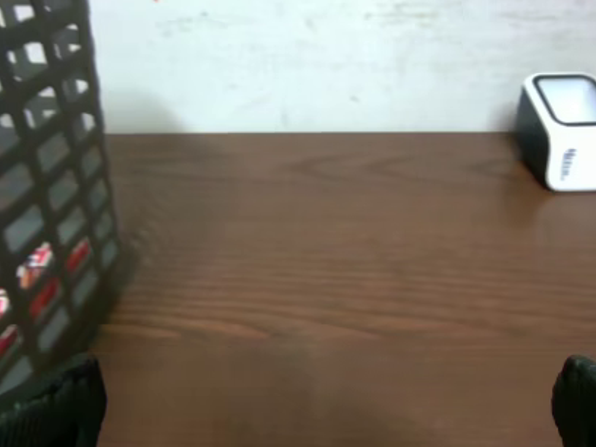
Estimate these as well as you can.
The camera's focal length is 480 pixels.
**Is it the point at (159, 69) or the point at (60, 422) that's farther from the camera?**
the point at (159, 69)

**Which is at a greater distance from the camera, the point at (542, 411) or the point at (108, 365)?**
the point at (108, 365)

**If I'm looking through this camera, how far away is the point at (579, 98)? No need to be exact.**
470 mm

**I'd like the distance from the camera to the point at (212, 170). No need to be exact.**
537 mm

